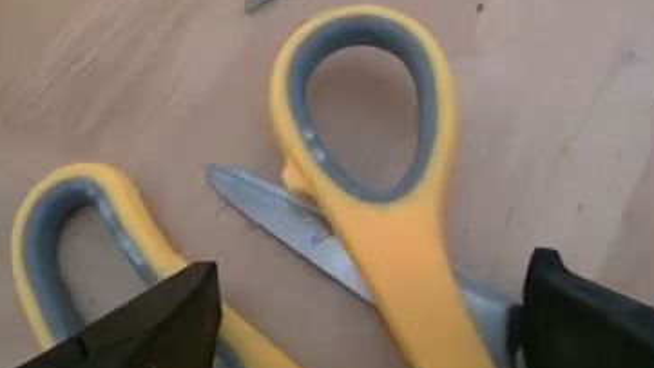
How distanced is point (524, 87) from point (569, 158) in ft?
0.055

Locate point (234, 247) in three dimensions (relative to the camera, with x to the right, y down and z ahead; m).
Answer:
(-0.018, 0.012, 0.115)

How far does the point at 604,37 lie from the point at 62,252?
0.120m

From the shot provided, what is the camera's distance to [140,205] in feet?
0.370

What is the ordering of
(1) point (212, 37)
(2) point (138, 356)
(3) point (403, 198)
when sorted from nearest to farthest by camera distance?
(2) point (138, 356), (3) point (403, 198), (1) point (212, 37)

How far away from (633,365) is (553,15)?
7.8 centimetres

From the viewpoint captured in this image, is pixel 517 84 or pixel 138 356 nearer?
pixel 138 356

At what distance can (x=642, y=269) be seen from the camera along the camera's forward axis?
0.109 metres

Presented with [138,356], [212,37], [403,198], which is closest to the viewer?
[138,356]

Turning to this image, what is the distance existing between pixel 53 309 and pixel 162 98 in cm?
4.7

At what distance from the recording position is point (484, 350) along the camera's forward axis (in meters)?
0.100

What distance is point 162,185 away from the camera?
0.119 m

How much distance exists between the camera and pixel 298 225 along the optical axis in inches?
4.42

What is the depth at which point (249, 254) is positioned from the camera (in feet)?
0.375

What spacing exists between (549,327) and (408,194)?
0.031m

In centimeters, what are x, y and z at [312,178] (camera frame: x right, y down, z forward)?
(-0.3, -0.1, 10.7)

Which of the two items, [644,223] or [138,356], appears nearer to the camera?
[138,356]

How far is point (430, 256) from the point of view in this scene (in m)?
0.103

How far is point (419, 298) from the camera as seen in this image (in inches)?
4.02

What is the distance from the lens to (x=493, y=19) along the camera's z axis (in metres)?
0.125

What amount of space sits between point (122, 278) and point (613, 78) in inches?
4.18

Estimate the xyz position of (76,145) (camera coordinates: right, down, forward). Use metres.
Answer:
(-0.052, -0.008, 0.121)

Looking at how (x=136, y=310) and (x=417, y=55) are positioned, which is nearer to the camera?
(x=136, y=310)
